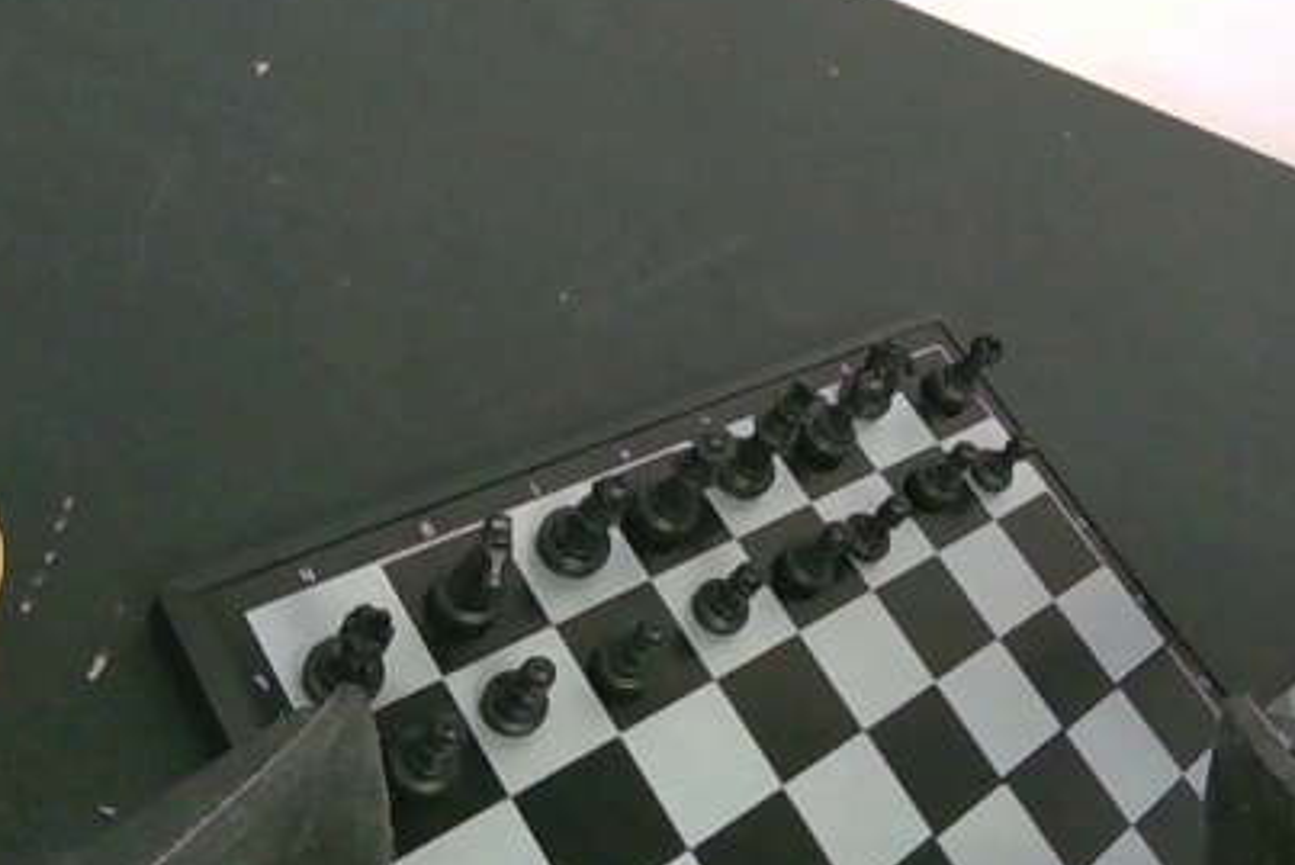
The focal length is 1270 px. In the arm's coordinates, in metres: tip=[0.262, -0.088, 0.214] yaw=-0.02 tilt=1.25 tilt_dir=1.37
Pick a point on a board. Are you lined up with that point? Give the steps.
Board: at (875, 860)
Spot straight below the gripper: below the image
Offset right in the image ~ 0.122 m
Offset up in the image ~ 0.082 m
Image right, in the arm's axes = (cos(yaw), sin(yaw)) = (cos(-0.02), sin(-0.02)) = (1.000, -0.020)
Image up, in the arm's axes = (-sin(yaw), cos(yaw)) = (0.020, 1.000)
Move = offset right * image right + offset up * image up = 0.122 * (1.000, -0.020) + 0.082 * (0.020, 1.000) = (0.124, 0.080) m
New position = tip + move = (0.262, -0.088) + (0.124, 0.080) = (0.386, -0.008) m
Length of the move = sqrt(0.124**2 + 0.080**2) = 0.148 m
Lined up (within 0.02 m)? 0.148 >= 0.02, so no
